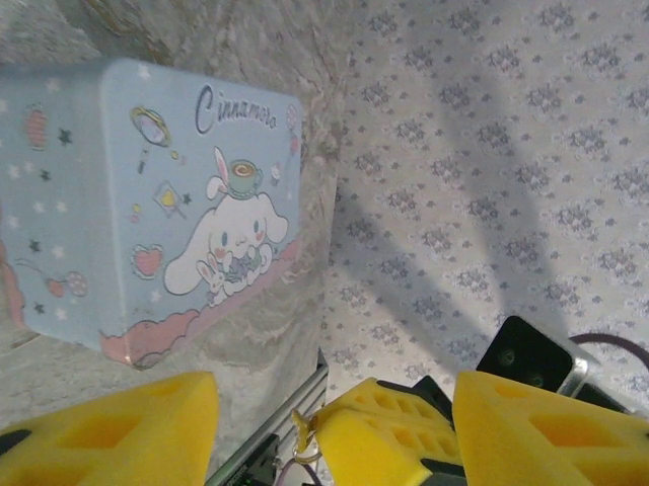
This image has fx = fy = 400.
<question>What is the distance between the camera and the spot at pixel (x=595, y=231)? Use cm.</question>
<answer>58.5 cm</answer>
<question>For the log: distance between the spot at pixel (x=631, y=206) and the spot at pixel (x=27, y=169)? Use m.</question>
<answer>0.693 m</answer>
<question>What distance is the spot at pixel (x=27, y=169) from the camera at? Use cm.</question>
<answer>15.9 cm</answer>
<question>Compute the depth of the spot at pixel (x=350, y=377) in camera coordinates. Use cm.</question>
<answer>71.9 cm</answer>
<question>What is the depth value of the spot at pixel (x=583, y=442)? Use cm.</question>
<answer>6.9 cm</answer>
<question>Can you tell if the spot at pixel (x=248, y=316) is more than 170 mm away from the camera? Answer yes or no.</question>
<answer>yes</answer>
